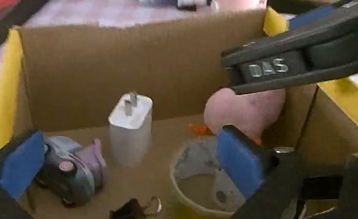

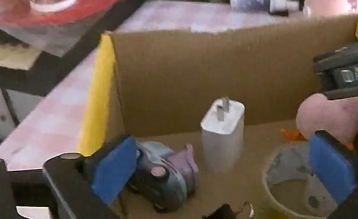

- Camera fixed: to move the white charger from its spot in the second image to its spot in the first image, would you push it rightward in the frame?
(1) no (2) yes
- 1
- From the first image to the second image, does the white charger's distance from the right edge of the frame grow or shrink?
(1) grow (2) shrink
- 2
